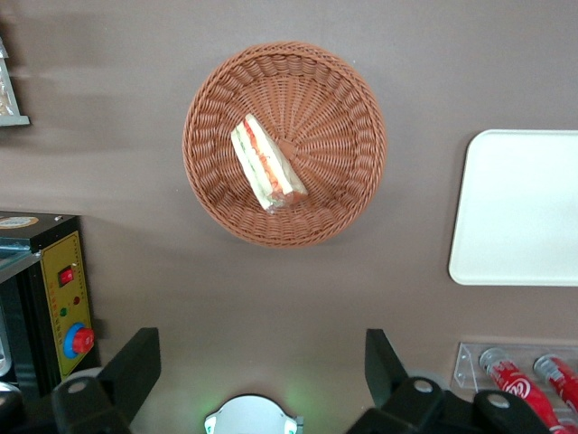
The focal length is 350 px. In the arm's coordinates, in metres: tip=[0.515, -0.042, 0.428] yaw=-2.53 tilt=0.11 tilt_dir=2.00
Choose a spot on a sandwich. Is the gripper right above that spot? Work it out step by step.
Sandwich: pixel (275, 184)
Going straight down, the gripper lands at: (285, 198)
Gap right in the image ≈ -0.013 m
Gap up in the image ≈ 0.016 m
Image right, in the arm's axes = (cos(yaw), sin(yaw)) = (cos(-2.53), sin(-2.53)) = (-0.819, -0.574)
Image up, in the arm's axes = (-sin(yaw), cos(yaw)) = (0.574, -0.819)
Move = gap right × image right + gap up × image up = -0.013 × (-0.819, -0.574) + 0.016 × (0.574, -0.819) = (0.020, -0.006) m
Goal = tip + move = (0.515, -0.042) + (0.020, -0.006) = (0.535, -0.048) m
Length of the move = √(0.020² + (-0.006)²) = 0.021 m
Lined up (within 0.02 m)? 0.021 ≥ 0.02, so no
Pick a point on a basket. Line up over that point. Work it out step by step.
Basket: pixel (316, 106)
Going straight down, the gripper lands at: (285, 198)
Gap right in the image ≈ 0.045 m
Gap up in the image ≈ 0.116 m
Image right, in the arm's axes = (cos(yaw), sin(yaw)) = (cos(-2.53), sin(-2.53)) = (-0.819, -0.574)
Image up, in the arm's axes = (-sin(yaw), cos(yaw)) = (0.574, -0.819)
Move = gap right × image right + gap up × image up = 0.045 × (-0.819, -0.574) + 0.116 × (0.574, -0.819) = (0.030, -0.121) m
Goal = tip + move = (0.515, -0.042) + (0.030, -0.121) = (0.545, -0.163) m
Length of the move = √(0.030² + (-0.121)²) = 0.125 m
Lined up before the move (within 0.02 m)? 0.125 ≥ 0.02, so no
